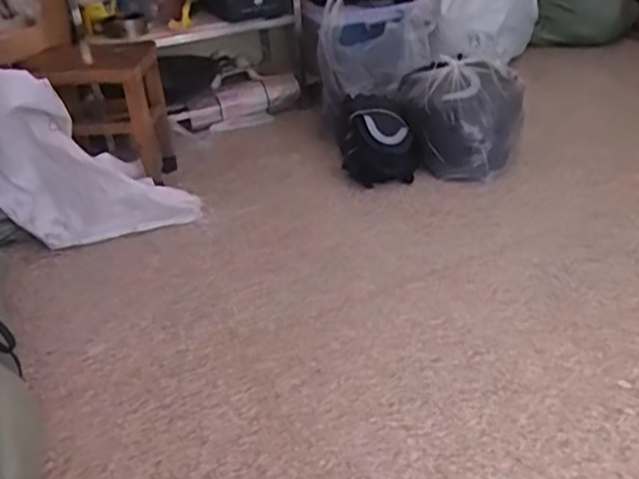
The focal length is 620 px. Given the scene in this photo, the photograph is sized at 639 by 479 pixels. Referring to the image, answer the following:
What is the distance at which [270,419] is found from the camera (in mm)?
1057

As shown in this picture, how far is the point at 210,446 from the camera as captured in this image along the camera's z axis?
102.7cm

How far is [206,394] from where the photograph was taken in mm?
1107

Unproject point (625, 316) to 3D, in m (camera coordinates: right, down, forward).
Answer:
(0.599, 0.152, 1.221)

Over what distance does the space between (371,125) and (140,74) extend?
23.15 inches

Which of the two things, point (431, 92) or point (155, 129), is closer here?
point (155, 129)

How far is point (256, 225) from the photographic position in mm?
1421

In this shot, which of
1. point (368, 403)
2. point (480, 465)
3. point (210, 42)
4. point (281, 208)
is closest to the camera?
point (480, 465)

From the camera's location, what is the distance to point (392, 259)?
53.87 inches

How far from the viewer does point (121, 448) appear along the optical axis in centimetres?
102.9

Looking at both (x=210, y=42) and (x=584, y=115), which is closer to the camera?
(x=210, y=42)

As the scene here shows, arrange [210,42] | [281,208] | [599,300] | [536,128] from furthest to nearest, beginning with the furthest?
[536,128] > [210,42] > [281,208] > [599,300]

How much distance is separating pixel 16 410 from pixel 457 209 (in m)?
1.113

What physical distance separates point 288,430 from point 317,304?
0.968 ft

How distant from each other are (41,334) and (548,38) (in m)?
2.036

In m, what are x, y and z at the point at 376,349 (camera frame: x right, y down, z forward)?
(0.108, 0.207, 1.170)

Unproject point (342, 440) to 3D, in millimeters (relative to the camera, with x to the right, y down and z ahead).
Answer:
(38, 329, 1025)

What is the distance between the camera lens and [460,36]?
2133 millimetres

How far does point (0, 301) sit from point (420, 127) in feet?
3.394

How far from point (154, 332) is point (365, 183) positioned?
651 mm

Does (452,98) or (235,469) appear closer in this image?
(235,469)

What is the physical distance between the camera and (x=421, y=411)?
3.486ft

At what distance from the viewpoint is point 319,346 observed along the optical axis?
1185mm
